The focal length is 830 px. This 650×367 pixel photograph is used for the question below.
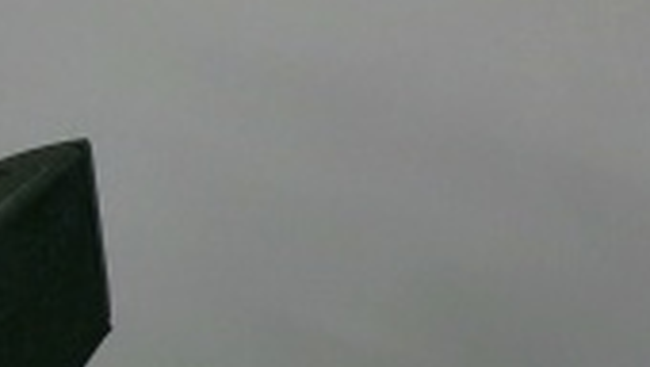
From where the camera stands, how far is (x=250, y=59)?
207 mm

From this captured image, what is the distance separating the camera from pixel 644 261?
179 mm

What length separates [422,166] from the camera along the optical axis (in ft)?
0.625

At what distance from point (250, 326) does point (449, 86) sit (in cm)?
7.9

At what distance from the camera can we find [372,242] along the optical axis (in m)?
0.178

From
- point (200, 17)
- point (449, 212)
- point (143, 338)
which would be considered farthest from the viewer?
point (200, 17)

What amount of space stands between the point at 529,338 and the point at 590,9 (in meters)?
0.106

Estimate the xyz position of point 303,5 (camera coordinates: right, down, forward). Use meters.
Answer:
(-0.005, -0.047, 0.219)

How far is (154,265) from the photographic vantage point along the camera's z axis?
172 mm

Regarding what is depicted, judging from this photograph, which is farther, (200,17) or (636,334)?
(200,17)

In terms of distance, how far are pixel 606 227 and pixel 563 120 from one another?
0.032 meters

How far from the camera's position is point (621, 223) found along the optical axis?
18.4 cm

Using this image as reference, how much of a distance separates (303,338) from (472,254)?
4.0 centimetres

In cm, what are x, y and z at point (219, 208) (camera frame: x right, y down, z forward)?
(-2.2, 0.5, 18.1)

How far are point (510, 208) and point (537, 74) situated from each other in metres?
0.044

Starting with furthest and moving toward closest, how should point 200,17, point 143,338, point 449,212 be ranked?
point 200,17, point 449,212, point 143,338

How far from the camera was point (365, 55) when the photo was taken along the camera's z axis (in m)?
0.210

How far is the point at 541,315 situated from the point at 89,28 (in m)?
0.127

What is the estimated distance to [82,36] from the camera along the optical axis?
0.207 meters

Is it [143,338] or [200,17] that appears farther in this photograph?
[200,17]

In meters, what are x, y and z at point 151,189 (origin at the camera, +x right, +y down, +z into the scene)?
(-0.036, 0.001, 0.183)

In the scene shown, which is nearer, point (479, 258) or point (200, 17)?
point (479, 258)

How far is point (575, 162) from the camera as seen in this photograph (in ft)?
0.636
